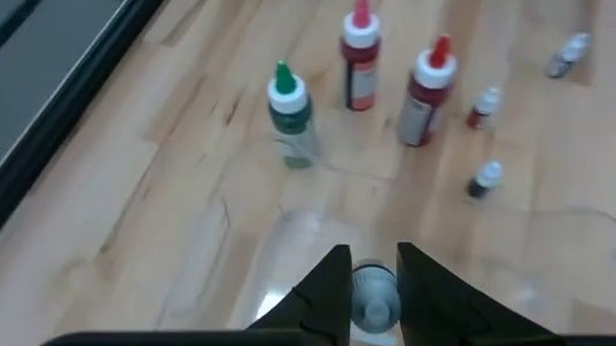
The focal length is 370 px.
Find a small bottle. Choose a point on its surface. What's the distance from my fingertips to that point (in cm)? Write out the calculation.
Where the fingertips would meet: pixel (378, 263), depth: about 11.0 cm
Small bottle: pixel (359, 40), depth: about 29.5 cm
Ahead = object depth - fingertip depth = 29.5 - 11.0 = 18.5 cm
Right of the fingertips: about 0.3 cm
Down from the fingertips: about -14.5 cm
Distance = sqrt(ahead^2 + right^2 + down^2) = sqrt(18.5^2 + 0.3^2 + (-14.5)^2) = 23.5 cm
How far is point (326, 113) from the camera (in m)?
0.38
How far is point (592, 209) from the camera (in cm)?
33.6
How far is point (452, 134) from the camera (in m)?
0.37
